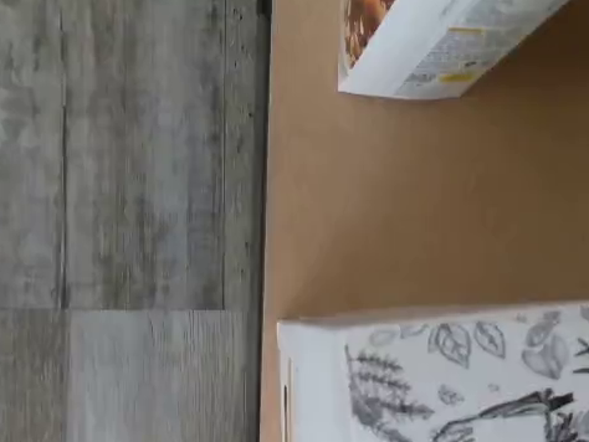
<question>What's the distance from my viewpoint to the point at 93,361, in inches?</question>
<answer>15.6 inches or so.</answer>
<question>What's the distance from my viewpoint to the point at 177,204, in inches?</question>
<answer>16.2 inches or so.</answer>
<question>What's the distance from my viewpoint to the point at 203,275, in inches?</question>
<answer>16.1 inches or so.</answer>
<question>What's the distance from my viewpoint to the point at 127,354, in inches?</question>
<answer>15.7 inches or so.</answer>
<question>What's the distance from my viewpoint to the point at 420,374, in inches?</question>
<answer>6.1 inches or so.</answer>
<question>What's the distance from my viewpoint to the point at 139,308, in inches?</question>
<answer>15.8 inches or so.</answer>
